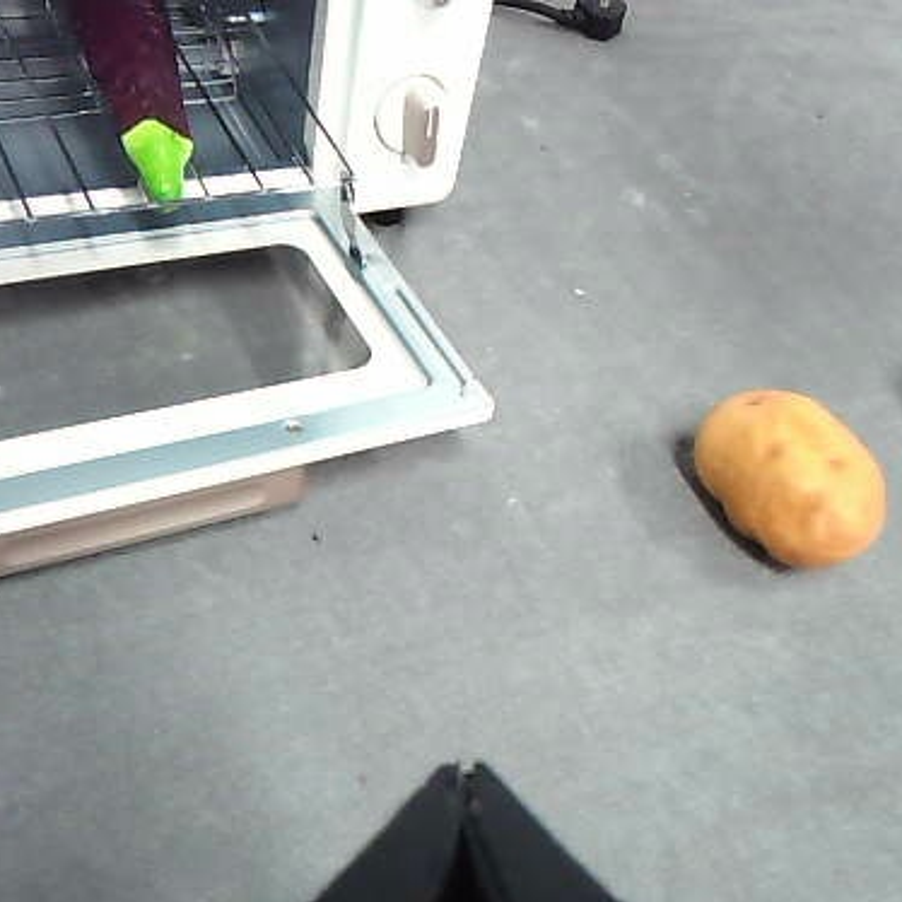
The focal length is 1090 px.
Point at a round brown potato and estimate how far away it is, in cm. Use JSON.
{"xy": [794, 481], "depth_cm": 45.5}
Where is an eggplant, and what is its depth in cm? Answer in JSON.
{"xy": [114, 37], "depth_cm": 46.4}
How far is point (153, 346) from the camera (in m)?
0.503
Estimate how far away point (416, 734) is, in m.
0.408
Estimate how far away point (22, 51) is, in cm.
56.6
